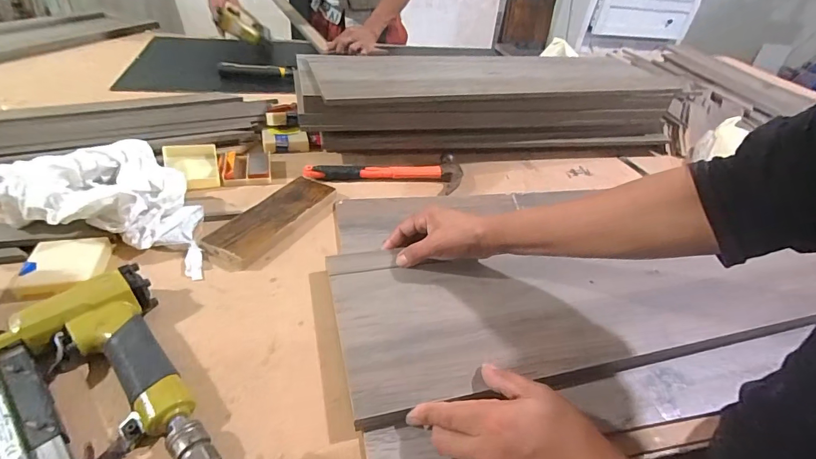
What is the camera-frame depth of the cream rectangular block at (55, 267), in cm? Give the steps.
Edges: (20, 269), (108, 261)
Actual size across the line of sight ~ 9.4 cm
Size in pixels = sqrt((108 - 20)**2 + (269 - 261)**2) = 88 px
Focal length ~ 400 px
Distance from the camera = focal length * actual size / size in pixels = 400 * 9.4 / 88 = 42.7 cm
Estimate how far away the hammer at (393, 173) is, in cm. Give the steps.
Edges: (307, 178), (459, 165)
Actual size across the line of sight ~ 24.4 cm
Size in pixels = sqrt((459 - 307)**2 + (178 - 165)**2) = 153 px
Distance from the camera = focal length * actual size / size in pixels = 400 * 24.4 / 153 = 63.8 cm
